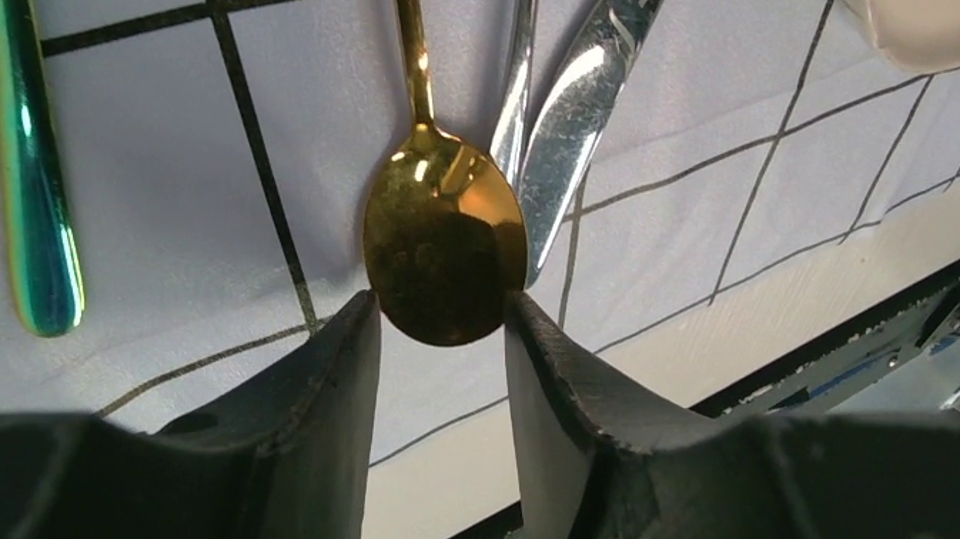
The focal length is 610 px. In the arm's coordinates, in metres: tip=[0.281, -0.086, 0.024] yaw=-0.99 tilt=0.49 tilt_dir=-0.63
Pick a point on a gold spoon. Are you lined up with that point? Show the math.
Gold spoon: at (442, 233)
Spot straight below the gripper: (441, 302)
Error right in the image ≈ 0.003 m
Error up in the image ≈ 0.017 m
Image right, in the arm's axes = (cos(yaw), sin(yaw)) = (cos(-0.99), sin(-0.99)) = (0.549, -0.836)
Image up, in the arm's axes = (-sin(yaw), cos(yaw)) = (0.836, 0.549)
Move = error right * image right + error up * image up = 0.003 * (0.549, -0.836) + 0.017 * (0.836, 0.549) = (0.016, 0.007) m
Goal = tip + move = (0.281, -0.086) + (0.016, 0.007) = (0.297, -0.079) m
Distance to move = sqrt(0.016^2 + 0.007^2) = 0.017 m
Lined up (within 0.02 m)? 0.017 < 0.02, so yes
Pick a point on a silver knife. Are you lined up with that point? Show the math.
Silver knife: at (589, 80)
Spot straight below the gripper: (441, 302)
Error right in the image ≈ 0.045 m
Error up in the image ≈ 0.042 m
Image right, in the arm's axes = (cos(yaw), sin(yaw)) = (cos(-0.99), sin(-0.99)) = (0.549, -0.836)
Image up, in the arm's axes = (-sin(yaw), cos(yaw)) = (0.836, 0.549)
Move = error right * image right + error up * image up = 0.045 * (0.549, -0.836) + 0.042 * (0.836, 0.549) = (0.060, -0.015) m
Goal = tip + move = (0.281, -0.086) + (0.060, -0.015) = (0.341, -0.101) m
Distance to move = sqrt(0.060^2 + (-0.015)^2) = 0.062 m
Lined up (within 0.02 m)? 0.062 >= 0.02, so no
